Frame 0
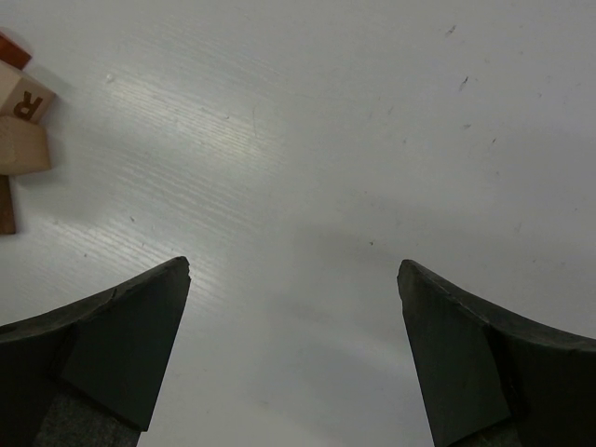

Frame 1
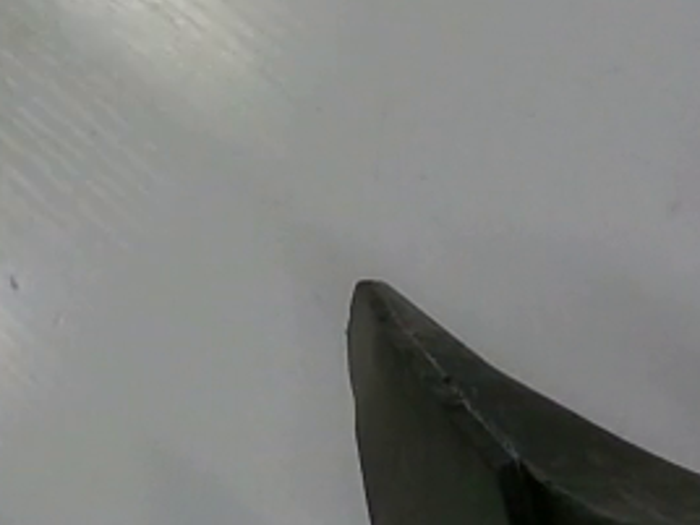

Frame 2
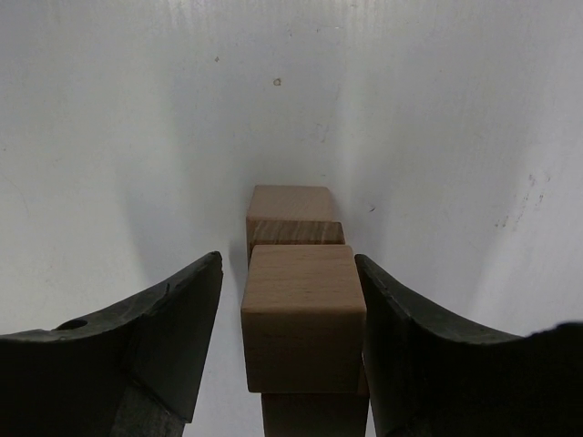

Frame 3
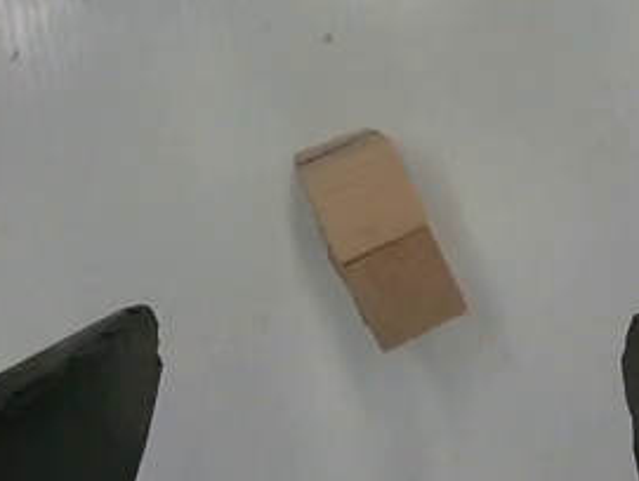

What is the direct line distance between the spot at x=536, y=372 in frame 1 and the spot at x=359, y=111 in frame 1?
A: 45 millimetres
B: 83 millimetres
B
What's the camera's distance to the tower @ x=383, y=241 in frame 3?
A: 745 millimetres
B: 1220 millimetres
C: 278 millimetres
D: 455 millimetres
C
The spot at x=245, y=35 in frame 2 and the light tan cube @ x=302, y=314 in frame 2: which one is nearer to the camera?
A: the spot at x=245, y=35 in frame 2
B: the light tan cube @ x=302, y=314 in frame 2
B
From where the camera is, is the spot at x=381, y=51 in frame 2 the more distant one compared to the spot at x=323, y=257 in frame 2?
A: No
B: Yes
B
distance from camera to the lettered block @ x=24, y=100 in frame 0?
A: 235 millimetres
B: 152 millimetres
A
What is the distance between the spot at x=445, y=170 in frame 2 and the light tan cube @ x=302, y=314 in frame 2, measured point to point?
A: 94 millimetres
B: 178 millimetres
A
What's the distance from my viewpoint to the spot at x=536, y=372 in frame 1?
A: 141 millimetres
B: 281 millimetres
B
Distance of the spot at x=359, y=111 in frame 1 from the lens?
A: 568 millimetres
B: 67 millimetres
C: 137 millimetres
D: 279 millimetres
D
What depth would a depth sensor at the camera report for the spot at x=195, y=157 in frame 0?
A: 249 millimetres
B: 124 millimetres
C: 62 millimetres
A
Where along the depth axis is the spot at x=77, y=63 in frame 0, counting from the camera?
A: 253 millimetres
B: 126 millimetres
A
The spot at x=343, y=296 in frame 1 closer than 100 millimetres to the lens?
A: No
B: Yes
A
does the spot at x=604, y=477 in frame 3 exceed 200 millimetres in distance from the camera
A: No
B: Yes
B
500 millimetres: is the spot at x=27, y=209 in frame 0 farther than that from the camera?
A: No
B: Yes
A
